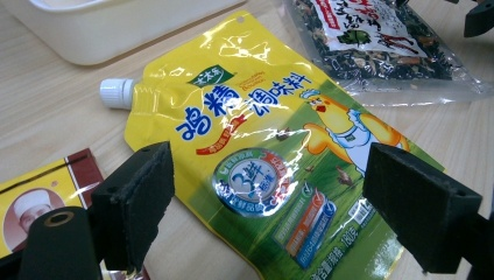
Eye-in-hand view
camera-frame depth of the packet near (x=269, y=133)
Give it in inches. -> 6.1 inches
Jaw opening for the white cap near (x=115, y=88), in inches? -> 0.8 inches
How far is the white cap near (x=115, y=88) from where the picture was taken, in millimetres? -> 168 millimetres
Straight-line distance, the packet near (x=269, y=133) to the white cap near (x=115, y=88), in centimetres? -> 10.7 centimetres
